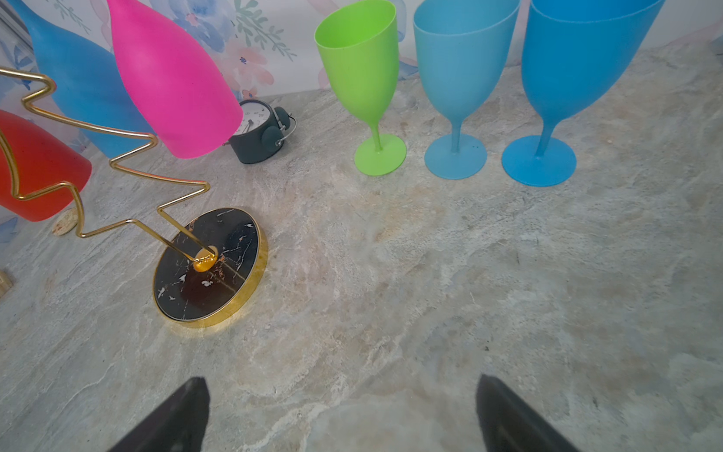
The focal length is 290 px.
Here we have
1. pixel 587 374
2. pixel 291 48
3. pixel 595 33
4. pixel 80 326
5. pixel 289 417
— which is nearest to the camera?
pixel 595 33

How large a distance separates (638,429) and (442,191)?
0.817ft

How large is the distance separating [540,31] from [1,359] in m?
0.739

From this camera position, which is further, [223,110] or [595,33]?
[223,110]

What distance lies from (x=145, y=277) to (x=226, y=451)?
0.850 ft

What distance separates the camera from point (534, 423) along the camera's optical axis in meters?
0.069

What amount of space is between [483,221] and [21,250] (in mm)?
781

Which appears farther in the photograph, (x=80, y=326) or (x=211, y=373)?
(x=80, y=326)

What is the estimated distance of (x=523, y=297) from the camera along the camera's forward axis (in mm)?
286

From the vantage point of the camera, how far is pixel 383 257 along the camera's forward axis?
338 millimetres

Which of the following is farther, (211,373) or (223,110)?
(211,373)

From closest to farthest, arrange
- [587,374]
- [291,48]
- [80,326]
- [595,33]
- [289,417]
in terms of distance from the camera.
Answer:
[595,33] < [587,374] < [289,417] < [80,326] < [291,48]

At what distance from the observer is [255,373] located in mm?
299

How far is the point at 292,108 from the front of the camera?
0.532m

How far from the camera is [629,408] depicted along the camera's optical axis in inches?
9.12

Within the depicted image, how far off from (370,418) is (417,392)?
47 millimetres

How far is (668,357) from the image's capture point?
243mm

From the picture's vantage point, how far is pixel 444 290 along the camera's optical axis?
0.997ft

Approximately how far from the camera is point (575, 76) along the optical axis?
243mm

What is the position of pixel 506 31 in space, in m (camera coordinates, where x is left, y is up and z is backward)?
(-0.115, 0.146, -0.243)

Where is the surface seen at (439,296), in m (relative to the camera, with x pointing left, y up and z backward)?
(-0.077, -0.067, -0.301)

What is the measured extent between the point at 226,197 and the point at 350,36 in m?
0.281

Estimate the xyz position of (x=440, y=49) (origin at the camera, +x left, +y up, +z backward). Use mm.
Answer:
(-65, 138, -250)
